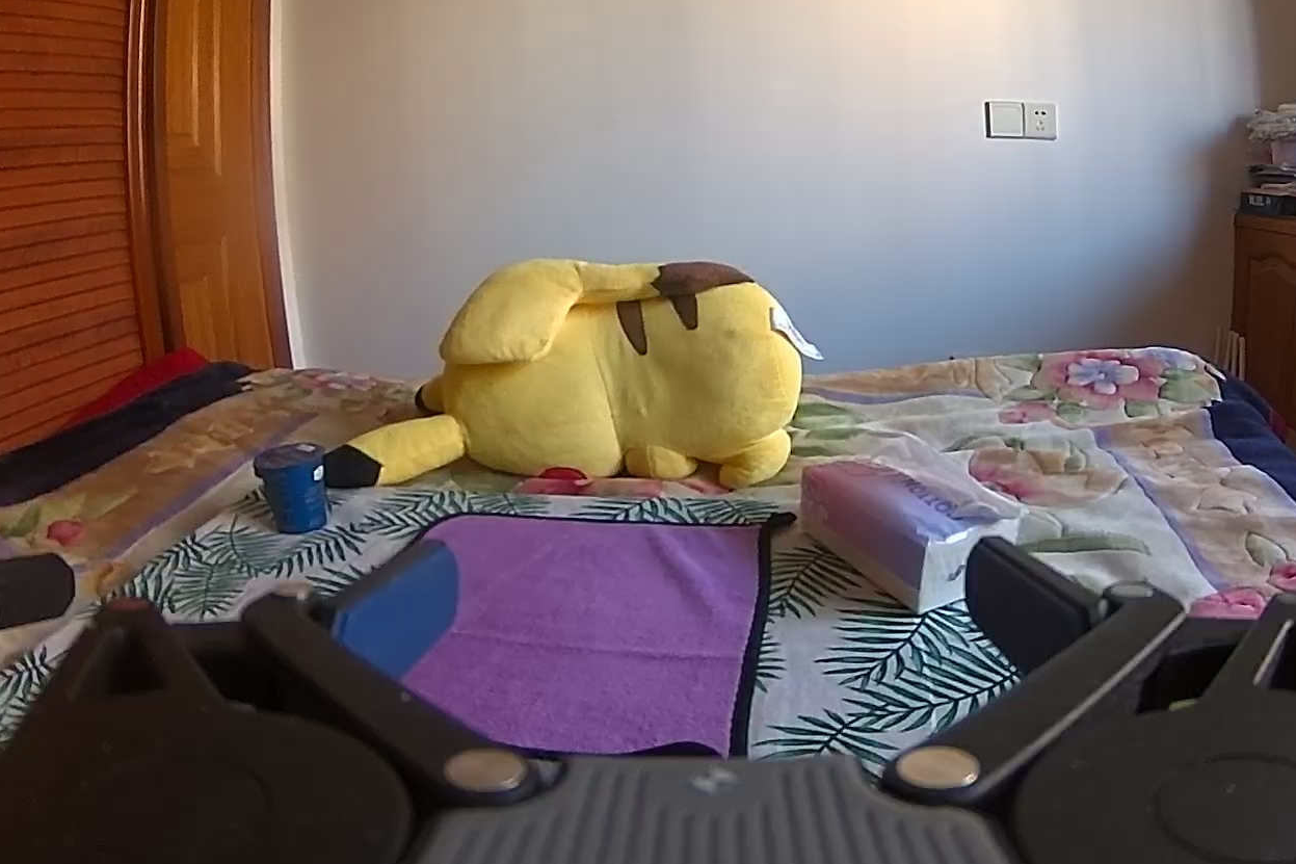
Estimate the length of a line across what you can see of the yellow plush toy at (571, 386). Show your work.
Real span: about 21.1 cm
Edge pixels: (571, 466), (572, 260)
Span in the image = sqrt((572 - 571)^2 + (466 - 260)^2) = 206 px
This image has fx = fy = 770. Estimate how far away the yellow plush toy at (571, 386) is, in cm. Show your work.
Distance from the camera = focal length * real span / span in the image = 770 * 21.1 / 206 = 78.9 cm
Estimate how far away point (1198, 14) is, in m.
1.433
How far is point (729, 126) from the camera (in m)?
1.659
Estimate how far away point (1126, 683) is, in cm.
6.7
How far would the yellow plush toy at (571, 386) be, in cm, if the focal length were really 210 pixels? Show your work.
Distance from the camera = focal length * real span / span in the image = 210 * 21.1 / 206 = 21.5 cm
